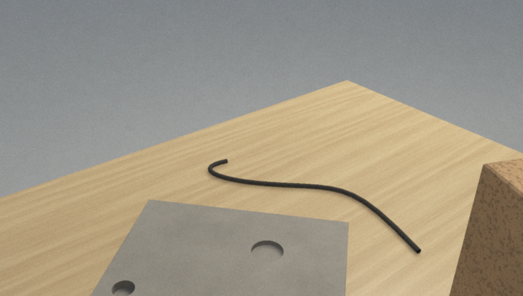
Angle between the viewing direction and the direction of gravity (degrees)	60 deg
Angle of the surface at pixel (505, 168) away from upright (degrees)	90 deg
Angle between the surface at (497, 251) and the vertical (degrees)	0 deg
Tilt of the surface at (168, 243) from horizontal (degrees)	0 deg
